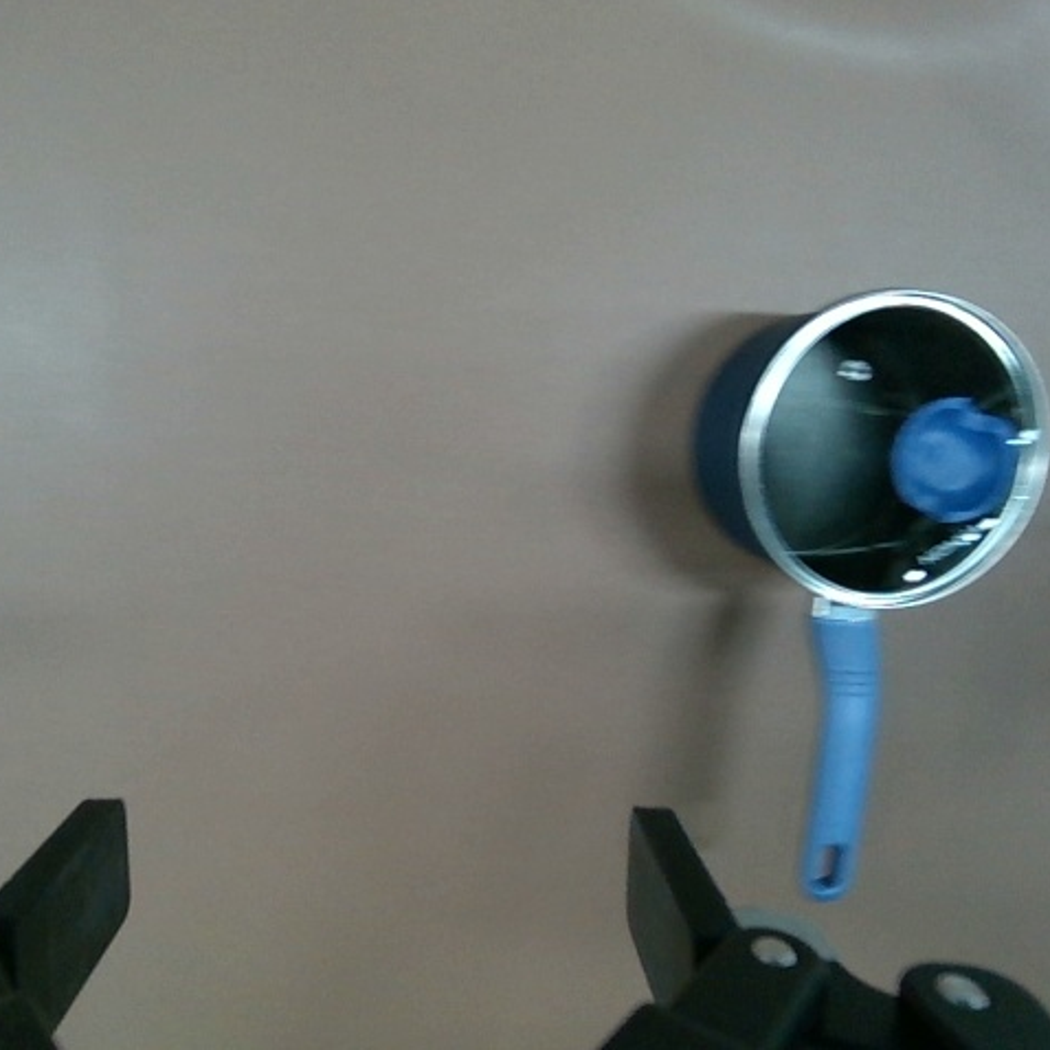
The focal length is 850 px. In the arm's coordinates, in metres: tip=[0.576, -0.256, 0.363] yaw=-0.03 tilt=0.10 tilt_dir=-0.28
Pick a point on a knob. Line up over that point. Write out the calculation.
Knob: at (952, 458)
Where the gripper would land: (358, 567)
Gap right in the picture ~ 0.291 m
Gap up in the picture ~ 0.065 m
Picture right, in the arm's axes = (cos(yaw), sin(yaw)) = (cos(-0.03), sin(-0.03)) = (1.000, -0.030)
Picture up, in the arm's axes = (-sin(yaw), cos(yaw)) = (0.030, 1.000)
Move = gap right * picture right + gap up * picture up = 0.291 * (1.000, -0.030) + 0.065 * (0.030, 1.000) = (0.293, 0.056) m
Target = tip + move = (0.576, -0.256) + (0.293, 0.056) = (0.869, -0.200) m
Length of the move = sqrt(0.293**2 + 0.056**2) = 0.298 m
Already lined up (within 0.02 m)? 0.298 >= 0.02, so no
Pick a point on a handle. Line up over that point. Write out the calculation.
Handle: at (846, 750)
Where the gripper would land: (358, 567)
Gap right in the picture ~ 0.269 m
Gap up in the picture ~ -0.100 m
Picture right, in the arm's axes = (cos(yaw), sin(yaw)) = (cos(-0.03), sin(-0.03)) = (1.000, -0.030)
Picture up, in the arm's axes = (-sin(yaw), cos(yaw)) = (0.030, 1.000)
Move = gap right * picture right + gap up * picture up = 0.269 * (1.000, -0.030) + (-0.100) * (0.030, 1.000) = (0.266, -0.108) m
Target = tip + move = (0.576, -0.256) + (0.266, -0.108) = (0.842, -0.364) m
Length of the move = sqrt(0.266**2 + (-0.108)**2) = 0.287 m
Already lined up (within 0.02 m)? 0.287 >= 0.02, so no
